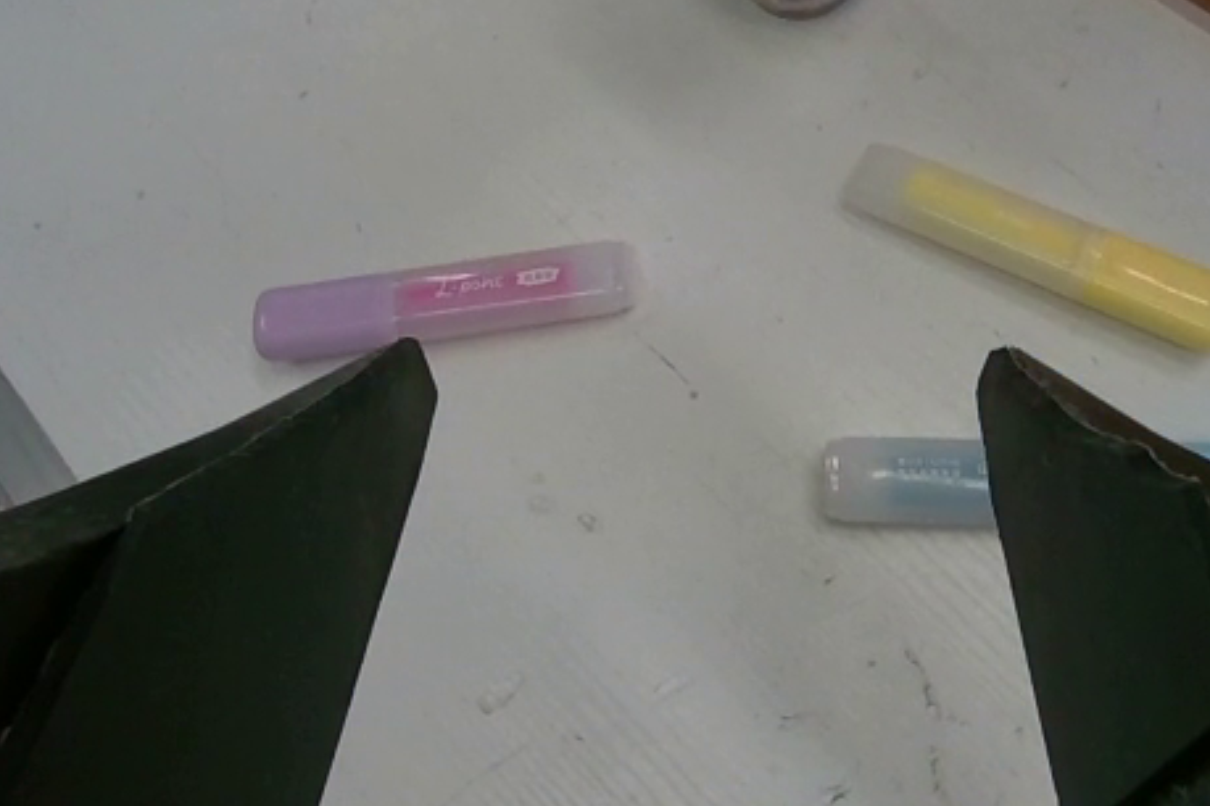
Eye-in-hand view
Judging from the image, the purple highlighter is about 4.6 inches long.
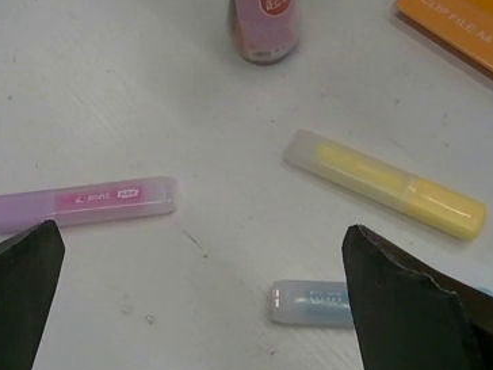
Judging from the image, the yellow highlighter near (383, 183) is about 4.7 inches long.
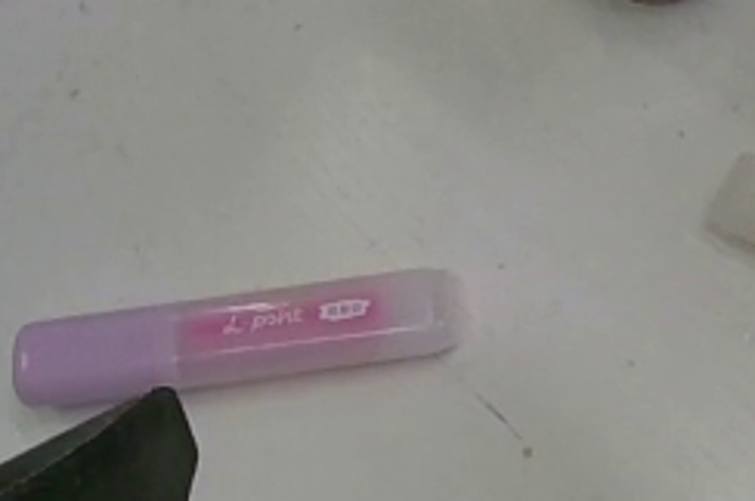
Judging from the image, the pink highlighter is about 4.6 inches long.
